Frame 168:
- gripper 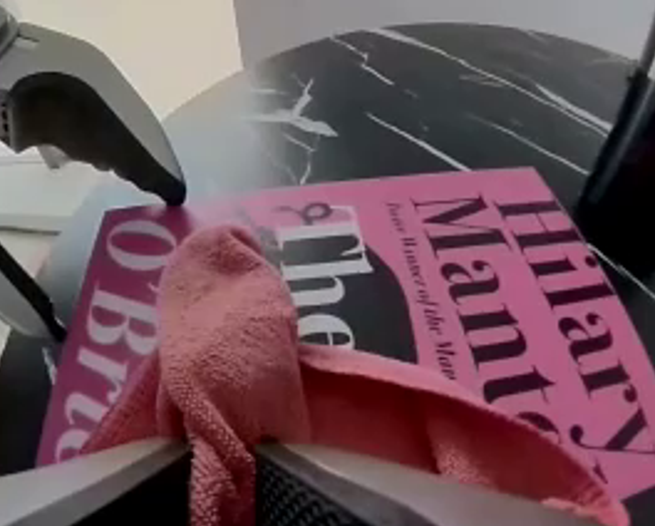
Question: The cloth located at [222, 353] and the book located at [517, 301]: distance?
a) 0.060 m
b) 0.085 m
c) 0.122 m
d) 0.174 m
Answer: c

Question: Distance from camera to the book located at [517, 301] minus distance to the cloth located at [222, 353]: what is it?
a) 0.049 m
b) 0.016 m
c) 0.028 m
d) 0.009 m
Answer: a

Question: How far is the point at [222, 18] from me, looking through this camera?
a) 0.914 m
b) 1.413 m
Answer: a

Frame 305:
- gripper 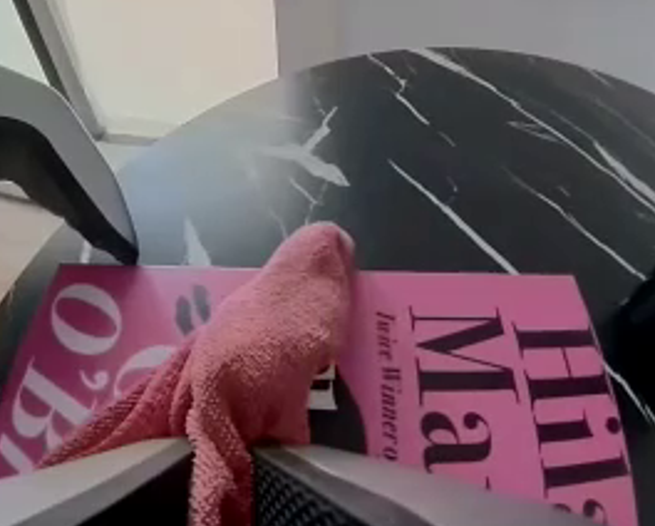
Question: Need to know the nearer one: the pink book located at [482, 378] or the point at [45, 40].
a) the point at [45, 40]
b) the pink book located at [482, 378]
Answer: b

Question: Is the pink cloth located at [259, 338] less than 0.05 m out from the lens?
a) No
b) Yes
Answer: a

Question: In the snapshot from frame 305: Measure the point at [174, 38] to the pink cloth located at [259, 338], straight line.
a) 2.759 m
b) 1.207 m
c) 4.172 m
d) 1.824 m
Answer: b

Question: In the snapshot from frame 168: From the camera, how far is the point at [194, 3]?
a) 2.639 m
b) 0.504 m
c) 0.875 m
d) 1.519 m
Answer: c

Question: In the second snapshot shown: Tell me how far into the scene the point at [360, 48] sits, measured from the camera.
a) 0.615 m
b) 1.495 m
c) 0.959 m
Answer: a

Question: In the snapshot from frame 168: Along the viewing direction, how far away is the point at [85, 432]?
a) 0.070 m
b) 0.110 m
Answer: b

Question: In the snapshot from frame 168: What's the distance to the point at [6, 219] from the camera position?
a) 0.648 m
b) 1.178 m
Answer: b

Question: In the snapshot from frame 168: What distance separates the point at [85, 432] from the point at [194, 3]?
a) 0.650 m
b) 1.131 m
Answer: b

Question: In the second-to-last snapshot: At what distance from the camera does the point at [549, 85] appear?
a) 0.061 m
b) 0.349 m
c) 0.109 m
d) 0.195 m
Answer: b

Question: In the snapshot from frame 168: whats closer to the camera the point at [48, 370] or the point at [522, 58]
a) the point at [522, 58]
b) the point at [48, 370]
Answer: b

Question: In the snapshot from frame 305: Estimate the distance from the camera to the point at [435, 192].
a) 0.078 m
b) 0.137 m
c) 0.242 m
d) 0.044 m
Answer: c

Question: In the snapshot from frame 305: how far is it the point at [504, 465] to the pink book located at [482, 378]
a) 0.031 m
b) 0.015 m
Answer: a

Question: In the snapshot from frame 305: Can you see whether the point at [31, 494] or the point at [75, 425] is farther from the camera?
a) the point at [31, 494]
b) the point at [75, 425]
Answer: b

